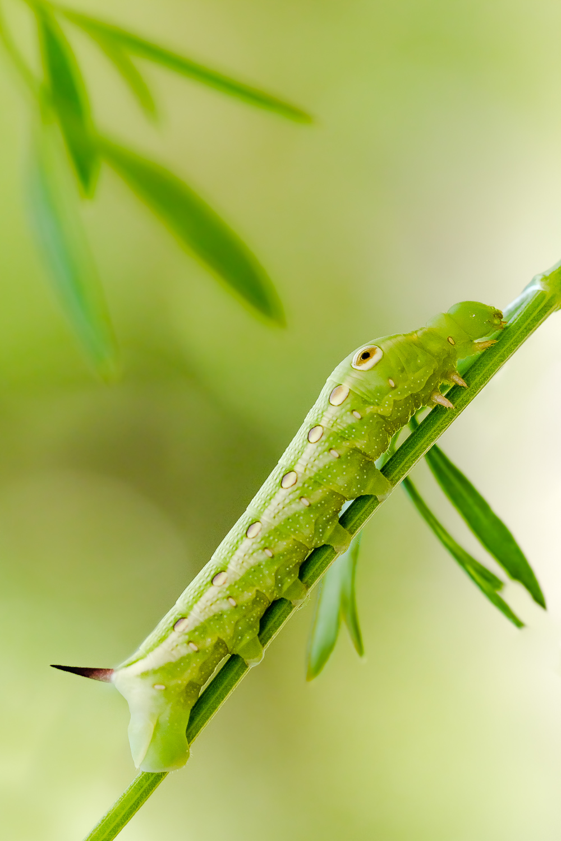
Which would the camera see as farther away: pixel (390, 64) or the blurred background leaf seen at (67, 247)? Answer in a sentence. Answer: Ranking pixel (390, 64) and the blurred background leaf seen at (67, 247) by depth, the farther comes out as pixel (390, 64).
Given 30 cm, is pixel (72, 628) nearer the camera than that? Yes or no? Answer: yes
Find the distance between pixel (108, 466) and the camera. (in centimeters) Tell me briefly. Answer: The camera is separated from pixel (108, 466) by 11.3 cm.
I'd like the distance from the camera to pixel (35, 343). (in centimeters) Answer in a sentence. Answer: Seen from the camera, pixel (35, 343) lies at a depth of 11.4 cm.
